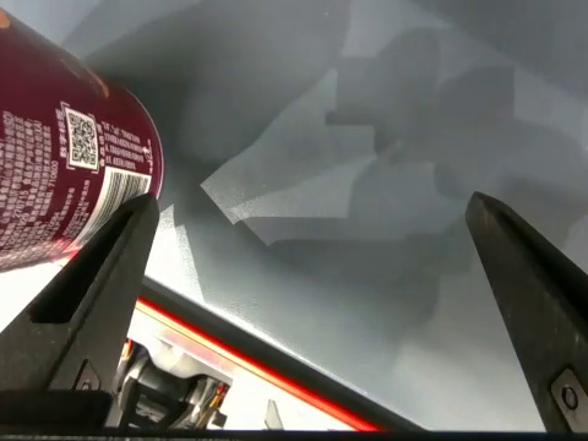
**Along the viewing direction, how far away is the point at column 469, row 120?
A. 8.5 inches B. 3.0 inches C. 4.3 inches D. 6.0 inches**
D

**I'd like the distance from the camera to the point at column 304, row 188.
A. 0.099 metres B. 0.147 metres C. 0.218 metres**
B

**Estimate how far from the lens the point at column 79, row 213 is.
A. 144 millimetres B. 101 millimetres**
B

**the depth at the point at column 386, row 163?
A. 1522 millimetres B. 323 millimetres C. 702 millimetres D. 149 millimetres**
D

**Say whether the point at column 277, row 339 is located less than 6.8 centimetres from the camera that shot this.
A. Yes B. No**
B

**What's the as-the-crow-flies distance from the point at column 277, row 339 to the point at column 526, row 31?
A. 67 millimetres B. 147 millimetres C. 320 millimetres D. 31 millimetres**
B

